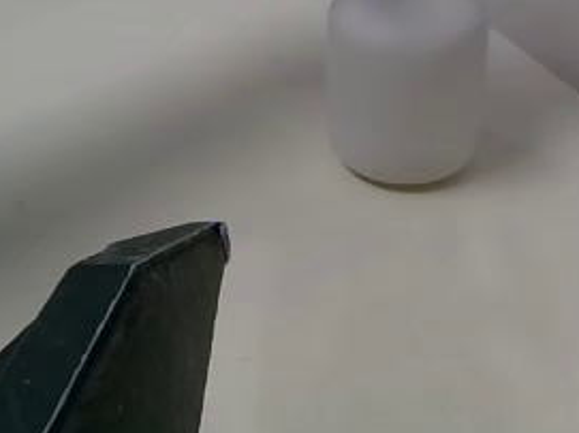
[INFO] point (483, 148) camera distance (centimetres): 40
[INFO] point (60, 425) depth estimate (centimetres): 6
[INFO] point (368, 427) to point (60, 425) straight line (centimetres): 24
